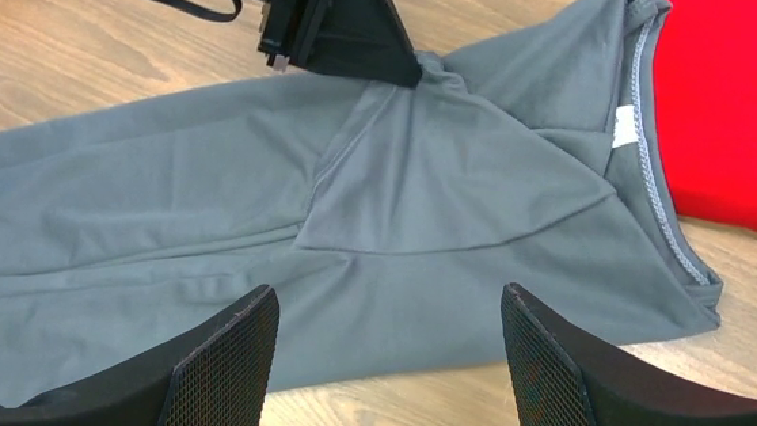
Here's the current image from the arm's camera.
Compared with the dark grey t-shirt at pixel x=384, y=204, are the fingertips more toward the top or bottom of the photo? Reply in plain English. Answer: The fingertips are closer to the bottom edge than the dark grey t-shirt at pixel x=384, y=204.
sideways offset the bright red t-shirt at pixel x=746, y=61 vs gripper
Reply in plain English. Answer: The left/right displacement of the bright red t-shirt at pixel x=746, y=61 relative to the tool tip is 18.4 cm right.
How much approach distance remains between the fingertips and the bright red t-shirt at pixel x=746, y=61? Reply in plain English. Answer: The bright red t-shirt at pixel x=746, y=61 lies ahead of the gripper tips, along the gripper axis, by 16.1 cm.
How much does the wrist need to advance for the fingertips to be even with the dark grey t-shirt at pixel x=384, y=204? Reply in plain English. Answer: Along where the gripper points, the separation between its tips and the dark grey t-shirt at pixel x=384, y=204 is 14.6 cm.
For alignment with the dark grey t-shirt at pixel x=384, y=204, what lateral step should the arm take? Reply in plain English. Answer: The side offset from the fingertips to the dark grey t-shirt at pixel x=384, y=204 works out to 0.7 cm left.
